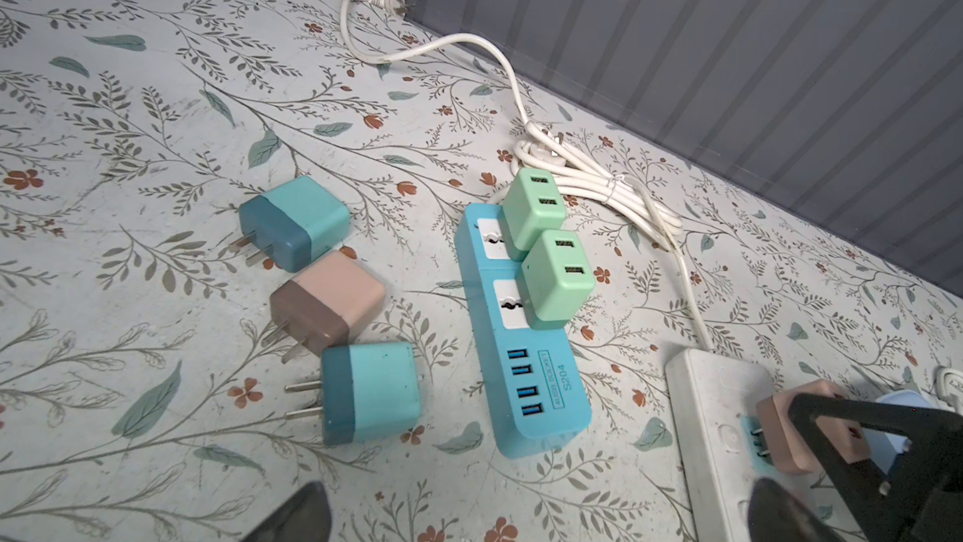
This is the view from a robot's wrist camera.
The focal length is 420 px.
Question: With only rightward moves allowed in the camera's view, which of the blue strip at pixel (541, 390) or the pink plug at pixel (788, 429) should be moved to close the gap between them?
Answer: the blue strip

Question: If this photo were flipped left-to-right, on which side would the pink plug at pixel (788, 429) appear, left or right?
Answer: left

